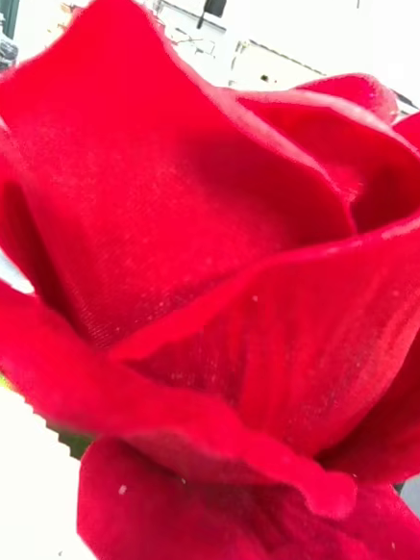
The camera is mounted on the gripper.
the spot at pixel column 386, row 23 distance to camera	4.58 meters
estimated 3D distance, the spot at pixel column 261, row 30 to the spot at pixel column 376, row 34	1.41 meters
farther of the spot at pixel column 42, row 1 and the spot at pixel column 364, row 40	the spot at pixel column 42, row 1
the spot at pixel column 42, row 1 to the spot at pixel column 351, row 13 straight line	4.42 meters
est. distance the spot at pixel column 386, row 23 to the spot at pixel column 276, row 44	1.32 meters
the spot at pixel column 276, row 44 depth from viewpoint	4.85 meters
